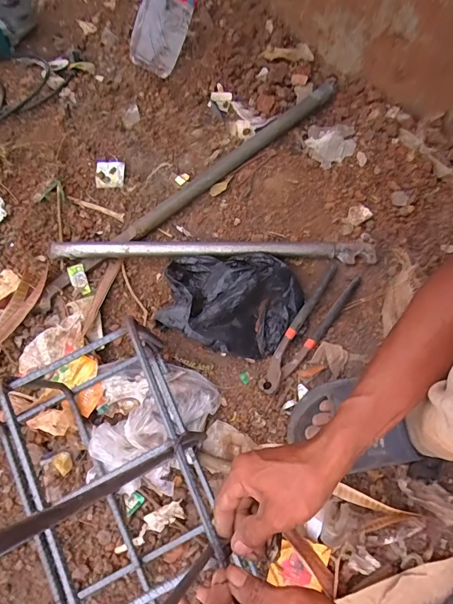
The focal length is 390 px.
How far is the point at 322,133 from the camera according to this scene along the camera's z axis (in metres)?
0.68

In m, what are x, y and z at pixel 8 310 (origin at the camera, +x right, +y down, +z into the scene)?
(-0.331, 0.012, 0.595)

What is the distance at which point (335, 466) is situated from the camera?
0.33 metres

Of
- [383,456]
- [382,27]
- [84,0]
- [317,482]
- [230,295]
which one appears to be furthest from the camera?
[84,0]

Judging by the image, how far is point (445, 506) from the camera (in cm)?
49.8

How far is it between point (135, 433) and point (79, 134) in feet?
1.85

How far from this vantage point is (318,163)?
668 mm

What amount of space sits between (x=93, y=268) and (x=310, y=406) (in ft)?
1.30

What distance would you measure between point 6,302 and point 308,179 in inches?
20.56

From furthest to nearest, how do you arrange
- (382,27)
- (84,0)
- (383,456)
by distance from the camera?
(84,0)
(382,27)
(383,456)

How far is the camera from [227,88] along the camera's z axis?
758 mm

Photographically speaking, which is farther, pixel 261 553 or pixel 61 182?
pixel 61 182

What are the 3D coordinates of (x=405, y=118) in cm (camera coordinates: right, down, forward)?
(30.8, -31.6, 67.7)

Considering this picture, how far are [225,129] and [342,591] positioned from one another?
0.72 meters

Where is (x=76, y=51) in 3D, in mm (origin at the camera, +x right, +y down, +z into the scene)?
(-298, -498, 781)

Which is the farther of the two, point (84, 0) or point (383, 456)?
point (84, 0)

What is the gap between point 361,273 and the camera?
0.61m

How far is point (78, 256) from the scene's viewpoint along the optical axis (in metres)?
0.62

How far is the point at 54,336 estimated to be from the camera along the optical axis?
0.58 meters

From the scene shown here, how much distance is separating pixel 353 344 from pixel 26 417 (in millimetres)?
483

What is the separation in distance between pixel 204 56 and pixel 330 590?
2.961 feet

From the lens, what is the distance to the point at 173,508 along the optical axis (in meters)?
0.51

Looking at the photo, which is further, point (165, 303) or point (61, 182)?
point (61, 182)
